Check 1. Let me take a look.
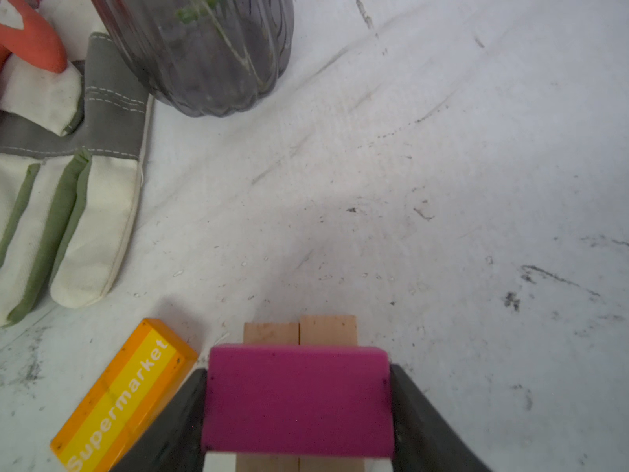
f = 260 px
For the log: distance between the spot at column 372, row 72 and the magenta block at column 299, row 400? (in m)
approx. 0.178 m
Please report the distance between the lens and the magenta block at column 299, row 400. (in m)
approx. 0.088 m
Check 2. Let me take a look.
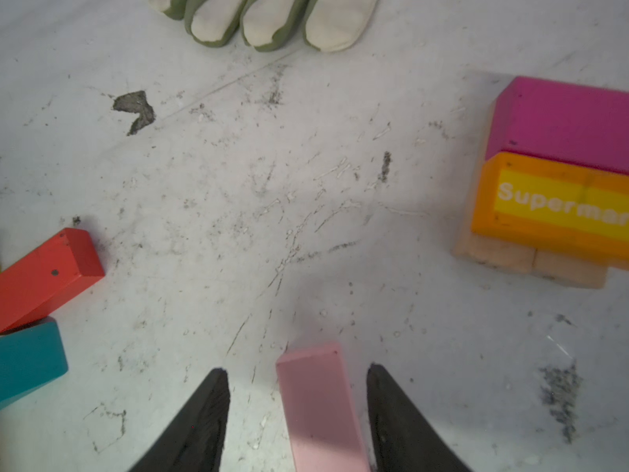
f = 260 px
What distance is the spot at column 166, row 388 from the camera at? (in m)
approx. 0.134 m
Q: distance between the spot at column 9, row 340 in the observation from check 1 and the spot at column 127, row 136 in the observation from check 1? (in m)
approx. 0.118 m
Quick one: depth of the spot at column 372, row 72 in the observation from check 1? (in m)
approx. 0.173 m
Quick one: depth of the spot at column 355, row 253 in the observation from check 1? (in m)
approx. 0.141 m
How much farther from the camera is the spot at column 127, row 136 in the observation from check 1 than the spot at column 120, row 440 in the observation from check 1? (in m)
approx. 0.042 m
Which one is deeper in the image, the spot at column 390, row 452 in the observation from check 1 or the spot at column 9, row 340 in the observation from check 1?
the spot at column 9, row 340 in the observation from check 1
